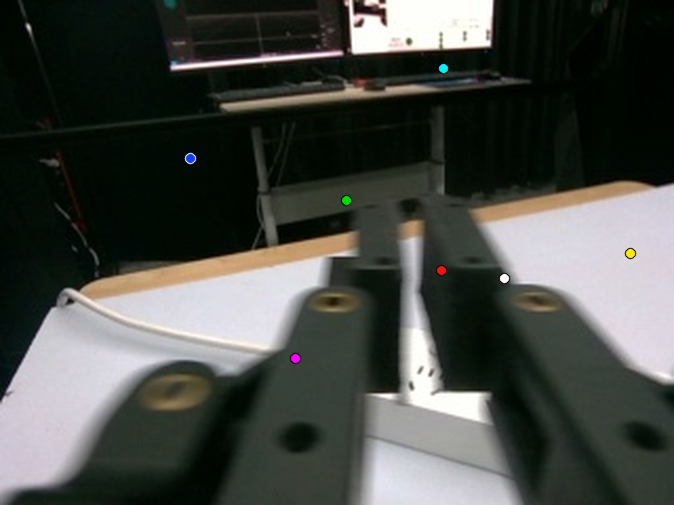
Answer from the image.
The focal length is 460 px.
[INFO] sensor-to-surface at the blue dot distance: 2.062 metres
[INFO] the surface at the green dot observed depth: 2.023 metres
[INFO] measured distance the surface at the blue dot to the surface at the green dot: 0.711 metres
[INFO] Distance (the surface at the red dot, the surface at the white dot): 0.012 metres
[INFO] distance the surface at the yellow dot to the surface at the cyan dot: 1.758 metres
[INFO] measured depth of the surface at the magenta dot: 0.065 metres
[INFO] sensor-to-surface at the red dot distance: 0.086 metres
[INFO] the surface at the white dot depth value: 0.081 metres
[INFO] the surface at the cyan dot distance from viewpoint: 1.977 metres
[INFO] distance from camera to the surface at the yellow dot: 0.430 metres
